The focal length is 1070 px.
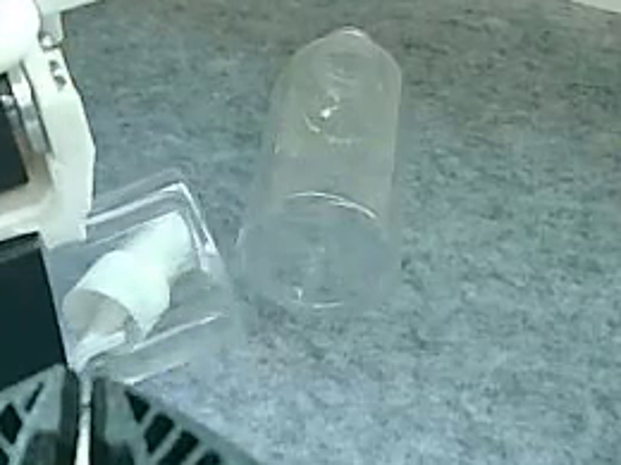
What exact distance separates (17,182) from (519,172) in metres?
0.219

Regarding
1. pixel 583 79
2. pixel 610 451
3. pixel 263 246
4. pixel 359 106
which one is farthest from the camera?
pixel 583 79

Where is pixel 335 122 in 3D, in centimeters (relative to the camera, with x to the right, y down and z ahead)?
(0.8, -3.4, 33.7)

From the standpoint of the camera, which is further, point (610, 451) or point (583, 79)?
point (583, 79)

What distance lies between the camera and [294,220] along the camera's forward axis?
311 mm

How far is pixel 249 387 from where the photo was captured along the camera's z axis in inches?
10.42

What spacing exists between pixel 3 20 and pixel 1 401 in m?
0.054

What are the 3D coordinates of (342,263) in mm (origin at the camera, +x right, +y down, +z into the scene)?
(9, 9, 302)

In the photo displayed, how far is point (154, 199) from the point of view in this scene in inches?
12.34

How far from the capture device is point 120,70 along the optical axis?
14.36 inches

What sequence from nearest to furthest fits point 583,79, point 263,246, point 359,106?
point 263,246, point 359,106, point 583,79

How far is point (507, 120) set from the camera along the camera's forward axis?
1.216 ft

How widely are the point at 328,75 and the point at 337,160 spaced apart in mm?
46

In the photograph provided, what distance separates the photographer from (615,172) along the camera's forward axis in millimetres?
355

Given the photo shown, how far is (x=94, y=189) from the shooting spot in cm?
31.3

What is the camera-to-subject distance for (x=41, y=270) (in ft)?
0.550

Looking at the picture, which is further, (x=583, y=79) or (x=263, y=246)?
(x=583, y=79)

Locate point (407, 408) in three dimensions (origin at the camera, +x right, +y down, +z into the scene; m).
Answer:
(0.023, 0.042, 0.267)

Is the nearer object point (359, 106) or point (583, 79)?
point (359, 106)

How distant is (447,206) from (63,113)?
0.190 metres

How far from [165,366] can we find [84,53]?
149mm

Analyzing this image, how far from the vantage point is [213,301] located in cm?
28.4

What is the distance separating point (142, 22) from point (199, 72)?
39 mm
